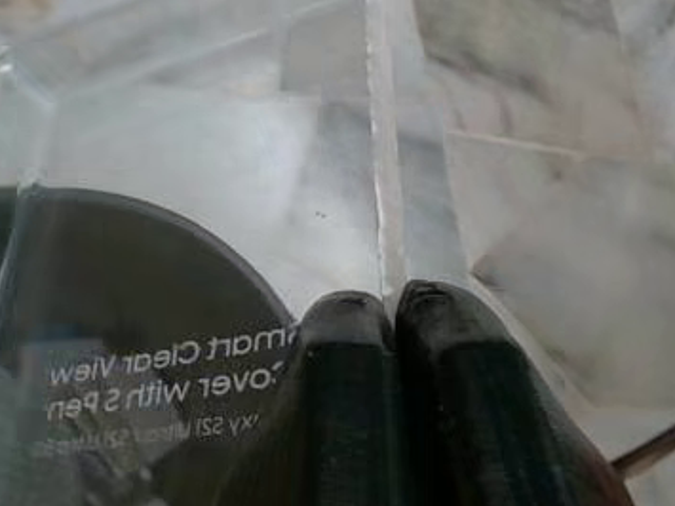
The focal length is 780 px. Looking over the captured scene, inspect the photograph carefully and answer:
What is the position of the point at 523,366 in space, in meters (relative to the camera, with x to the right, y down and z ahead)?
(0.017, 0.010, 0.071)

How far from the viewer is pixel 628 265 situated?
0.89 metres

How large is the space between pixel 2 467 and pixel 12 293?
0.03 metres

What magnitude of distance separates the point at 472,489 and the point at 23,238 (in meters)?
0.12

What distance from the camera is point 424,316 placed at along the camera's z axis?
79mm

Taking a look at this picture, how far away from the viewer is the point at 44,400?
135mm

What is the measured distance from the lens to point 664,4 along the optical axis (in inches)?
40.95

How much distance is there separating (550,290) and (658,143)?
0.27 m

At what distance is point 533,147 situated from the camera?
887mm

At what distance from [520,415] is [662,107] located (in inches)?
40.10

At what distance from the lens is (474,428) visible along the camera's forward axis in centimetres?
6.3

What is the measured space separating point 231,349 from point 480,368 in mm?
71

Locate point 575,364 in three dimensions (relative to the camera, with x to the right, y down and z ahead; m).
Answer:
(0.252, 0.117, 0.829)

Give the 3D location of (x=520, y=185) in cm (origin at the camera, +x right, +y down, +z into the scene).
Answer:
(20.3, -7.6, 86.7)

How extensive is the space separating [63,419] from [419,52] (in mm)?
788

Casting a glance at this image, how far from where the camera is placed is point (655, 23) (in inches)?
40.23

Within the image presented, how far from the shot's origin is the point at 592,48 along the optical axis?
965 millimetres

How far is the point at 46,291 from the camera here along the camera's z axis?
5.74 inches
